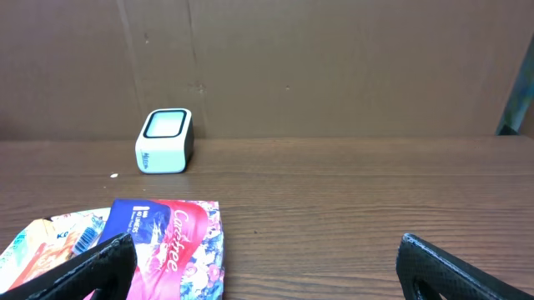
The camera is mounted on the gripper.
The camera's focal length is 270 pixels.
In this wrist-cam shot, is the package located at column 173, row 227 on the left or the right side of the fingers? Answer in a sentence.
To line up with the package located at column 173, row 227, the gripper must shift left.
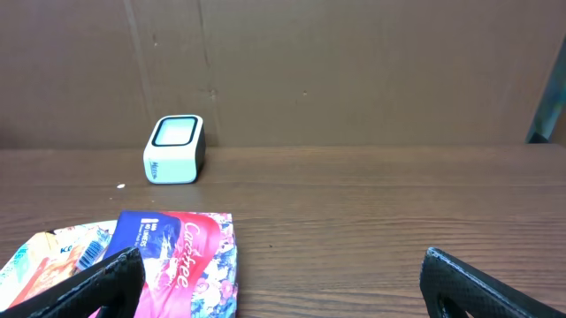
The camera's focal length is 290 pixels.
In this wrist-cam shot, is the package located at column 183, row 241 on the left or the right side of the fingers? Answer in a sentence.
To line up with the package located at column 183, row 241, the gripper must shift left.
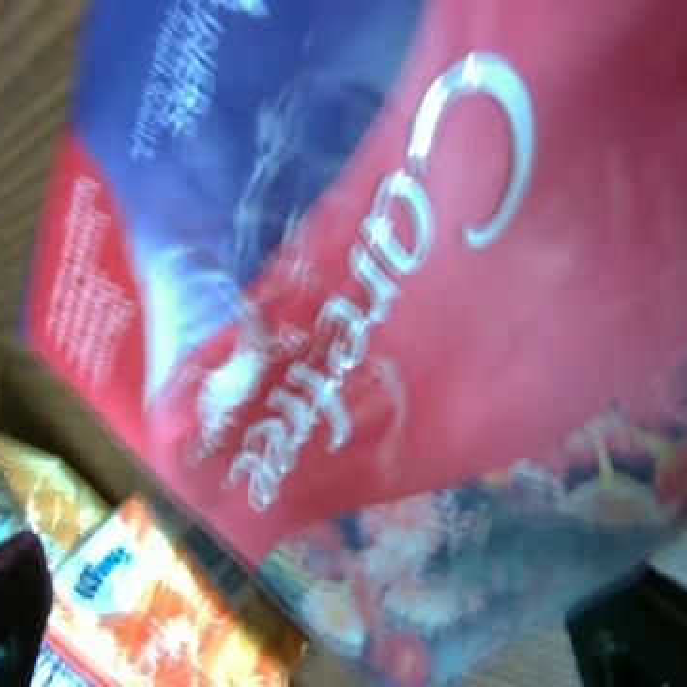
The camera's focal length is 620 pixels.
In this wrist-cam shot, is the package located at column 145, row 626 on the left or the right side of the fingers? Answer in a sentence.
To line up with the package located at column 145, row 626, the gripper must shift left.
